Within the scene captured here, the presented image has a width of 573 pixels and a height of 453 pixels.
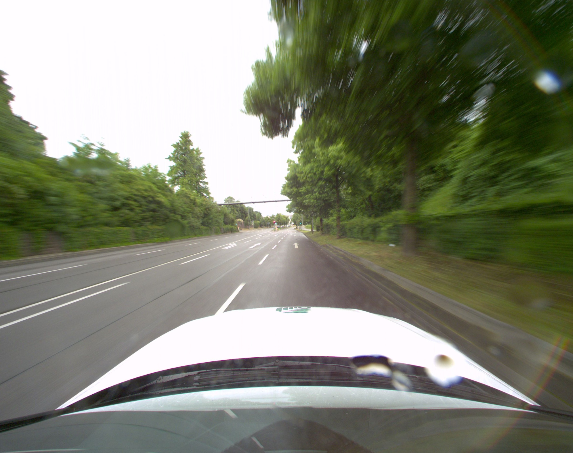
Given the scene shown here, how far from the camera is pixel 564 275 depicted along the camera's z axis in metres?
3.40

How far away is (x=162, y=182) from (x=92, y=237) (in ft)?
37.5

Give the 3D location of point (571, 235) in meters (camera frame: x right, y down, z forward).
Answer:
(4.24, 0.16, 3.24)

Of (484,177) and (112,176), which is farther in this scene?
(112,176)

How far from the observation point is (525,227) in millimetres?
3881

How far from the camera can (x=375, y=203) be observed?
2594cm

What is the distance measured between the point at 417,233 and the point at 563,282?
4.26 m

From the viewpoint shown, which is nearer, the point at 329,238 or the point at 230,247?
the point at 230,247

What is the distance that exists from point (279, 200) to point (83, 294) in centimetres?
4099

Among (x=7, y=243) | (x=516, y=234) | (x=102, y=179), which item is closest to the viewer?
(x=516, y=234)

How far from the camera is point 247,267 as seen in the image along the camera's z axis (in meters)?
8.18

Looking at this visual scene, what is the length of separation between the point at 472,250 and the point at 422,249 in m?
2.18

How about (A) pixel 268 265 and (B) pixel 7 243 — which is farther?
(B) pixel 7 243

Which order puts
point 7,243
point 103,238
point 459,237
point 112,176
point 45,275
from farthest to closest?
point 112,176 → point 103,238 → point 7,243 → point 45,275 → point 459,237

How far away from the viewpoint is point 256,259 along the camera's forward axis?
10141 mm

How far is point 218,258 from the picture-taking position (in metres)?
10.7

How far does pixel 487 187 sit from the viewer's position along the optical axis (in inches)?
442

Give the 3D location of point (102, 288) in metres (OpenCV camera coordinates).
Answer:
(-4.86, 1.62, 5.54)

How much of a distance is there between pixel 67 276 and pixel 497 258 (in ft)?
40.1

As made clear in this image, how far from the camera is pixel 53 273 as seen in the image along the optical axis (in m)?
7.50

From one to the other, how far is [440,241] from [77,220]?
56.1 ft

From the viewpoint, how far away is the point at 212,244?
742 inches

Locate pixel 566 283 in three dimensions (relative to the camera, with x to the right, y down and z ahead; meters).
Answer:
(4.15, 0.86, 3.22)
